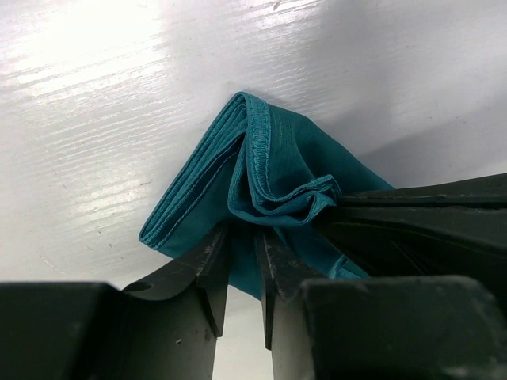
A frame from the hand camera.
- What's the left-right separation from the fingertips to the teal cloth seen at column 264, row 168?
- Right by 0.9 centimetres
